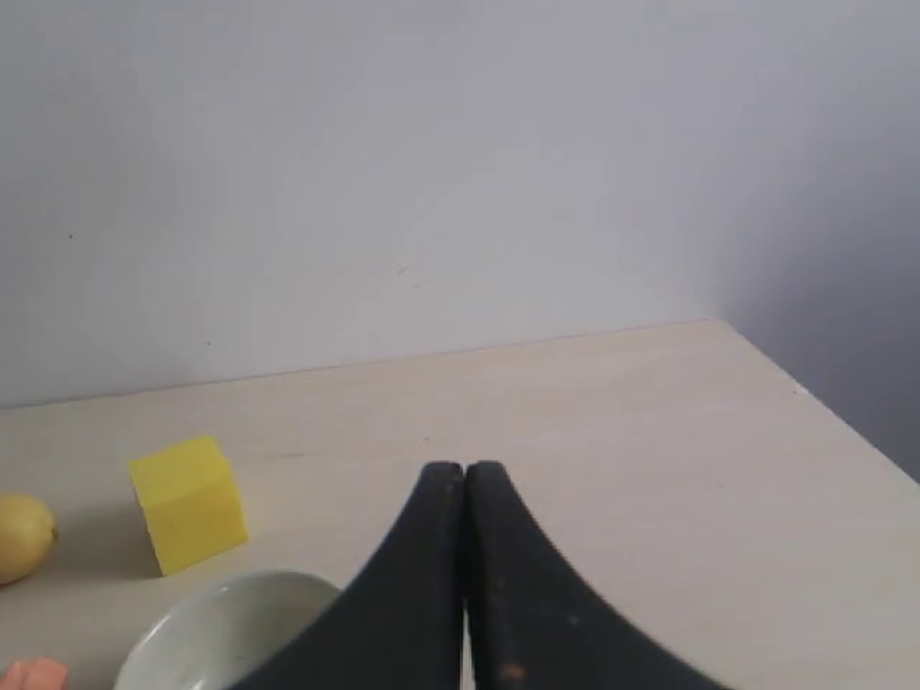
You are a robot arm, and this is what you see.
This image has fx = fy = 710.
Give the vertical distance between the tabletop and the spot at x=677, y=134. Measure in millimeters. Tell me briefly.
It's 203 mm up.
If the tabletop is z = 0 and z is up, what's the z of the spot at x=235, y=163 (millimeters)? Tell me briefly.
Its height is 211 mm.
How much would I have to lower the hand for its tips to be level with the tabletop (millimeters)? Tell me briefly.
The drop is 283 mm.
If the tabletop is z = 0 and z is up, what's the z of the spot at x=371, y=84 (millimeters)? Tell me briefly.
Its height is 267 mm.
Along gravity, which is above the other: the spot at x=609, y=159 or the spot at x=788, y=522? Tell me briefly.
The spot at x=609, y=159 is higher.
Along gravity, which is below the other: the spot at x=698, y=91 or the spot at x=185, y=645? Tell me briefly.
The spot at x=185, y=645 is lower.
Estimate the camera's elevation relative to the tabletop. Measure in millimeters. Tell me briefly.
It's 369 mm up.
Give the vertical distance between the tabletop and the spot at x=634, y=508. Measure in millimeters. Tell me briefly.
It's 0 mm up.
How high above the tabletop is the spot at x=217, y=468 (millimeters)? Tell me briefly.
Its height is 59 mm.
